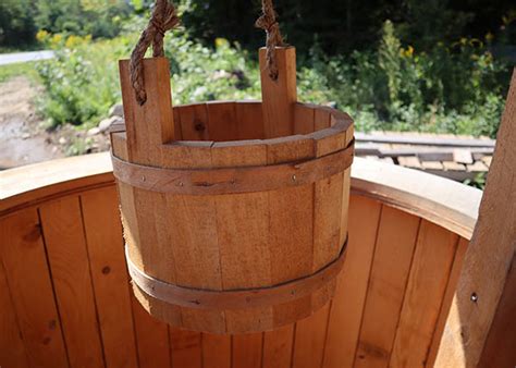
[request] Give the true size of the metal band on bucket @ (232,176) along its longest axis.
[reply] Approximately 259mm
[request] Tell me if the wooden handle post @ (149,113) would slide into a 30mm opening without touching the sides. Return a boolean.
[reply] False
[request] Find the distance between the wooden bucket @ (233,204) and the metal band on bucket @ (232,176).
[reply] Approximately 35mm
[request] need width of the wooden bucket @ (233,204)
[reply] Approximately 274mm
